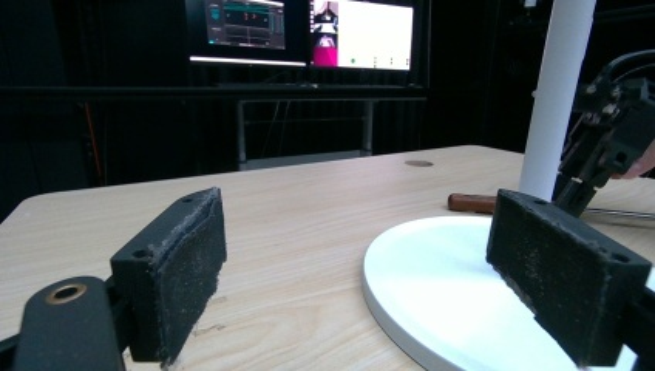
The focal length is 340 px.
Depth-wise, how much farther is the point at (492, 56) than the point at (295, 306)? Close to 0.977 meters.
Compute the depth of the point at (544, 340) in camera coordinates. Looks like 0.171 meters.
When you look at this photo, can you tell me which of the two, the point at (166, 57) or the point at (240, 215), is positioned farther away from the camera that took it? I think the point at (166, 57).
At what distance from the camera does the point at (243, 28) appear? Its depth is about 1.205 meters.
